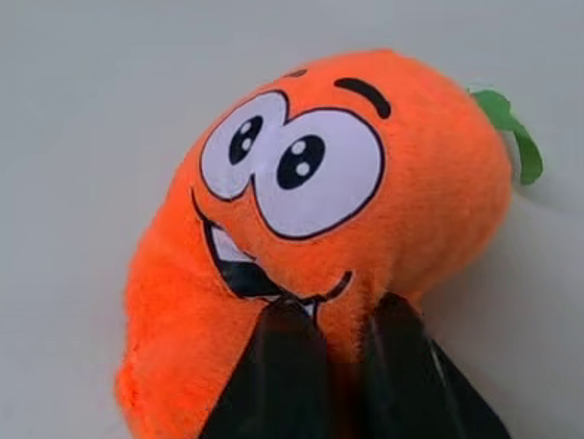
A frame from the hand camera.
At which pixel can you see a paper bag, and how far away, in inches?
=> no paper bag in this image
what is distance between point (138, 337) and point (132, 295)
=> 0.4 in
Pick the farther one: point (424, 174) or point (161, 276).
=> point (161, 276)
